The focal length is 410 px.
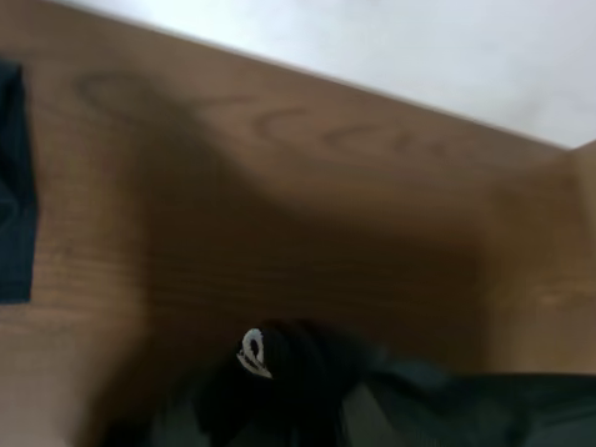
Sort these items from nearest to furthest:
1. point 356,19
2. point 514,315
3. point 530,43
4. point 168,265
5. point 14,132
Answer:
1. point 14,132
2. point 168,265
3. point 356,19
4. point 530,43
5. point 514,315

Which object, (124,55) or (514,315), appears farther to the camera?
(514,315)

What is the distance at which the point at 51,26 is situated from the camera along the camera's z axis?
430 mm

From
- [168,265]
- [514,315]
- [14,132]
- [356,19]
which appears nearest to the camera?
[14,132]

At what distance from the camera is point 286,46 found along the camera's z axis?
53.3cm

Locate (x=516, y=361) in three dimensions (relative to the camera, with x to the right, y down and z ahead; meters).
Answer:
(0.346, 0.218, 0.621)

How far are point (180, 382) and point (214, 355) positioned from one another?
0.041 m

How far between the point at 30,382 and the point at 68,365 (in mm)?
28

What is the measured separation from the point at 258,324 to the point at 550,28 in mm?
530

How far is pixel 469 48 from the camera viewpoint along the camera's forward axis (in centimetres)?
54.7

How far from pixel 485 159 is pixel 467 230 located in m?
0.162

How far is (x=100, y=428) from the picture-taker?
356 millimetres

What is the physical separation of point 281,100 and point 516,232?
48.4cm

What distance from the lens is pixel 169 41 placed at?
0.489 metres

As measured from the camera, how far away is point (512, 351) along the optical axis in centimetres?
62.2

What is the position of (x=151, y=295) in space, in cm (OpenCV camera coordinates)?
(-14.3, 7.1, 40.4)

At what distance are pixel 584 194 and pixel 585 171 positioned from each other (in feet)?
0.178

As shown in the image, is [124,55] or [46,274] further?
[124,55]

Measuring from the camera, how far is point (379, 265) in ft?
1.788

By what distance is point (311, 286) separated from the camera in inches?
19.27

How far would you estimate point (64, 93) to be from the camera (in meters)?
0.418

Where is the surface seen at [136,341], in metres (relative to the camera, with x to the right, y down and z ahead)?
(-0.151, 0.111, 0.387)
